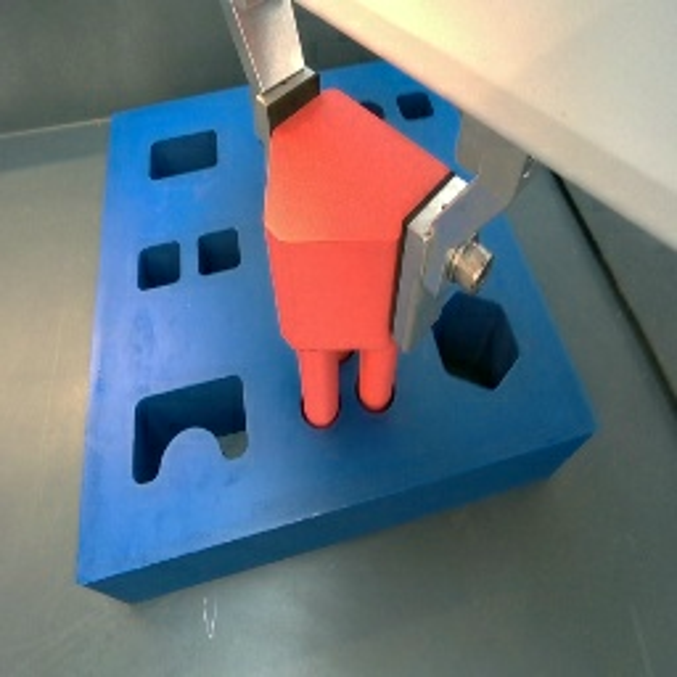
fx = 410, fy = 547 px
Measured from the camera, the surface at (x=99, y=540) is 16.8 cm away.
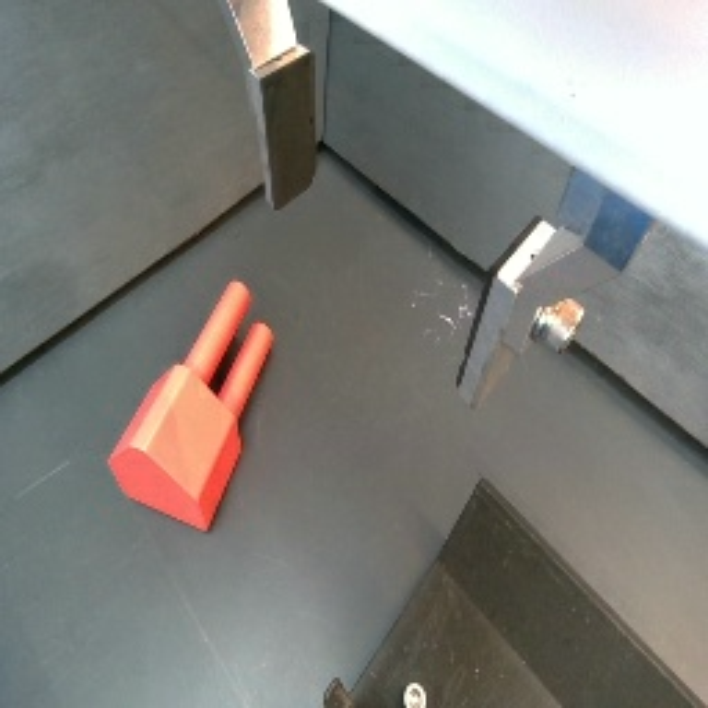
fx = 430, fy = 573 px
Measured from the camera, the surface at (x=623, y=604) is 21.7 cm away.
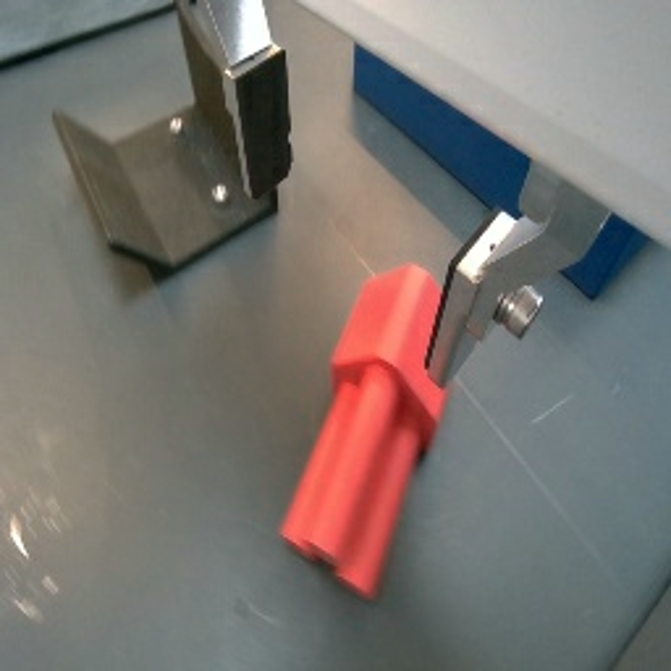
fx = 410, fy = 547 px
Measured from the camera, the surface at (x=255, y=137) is 15.1 cm away.
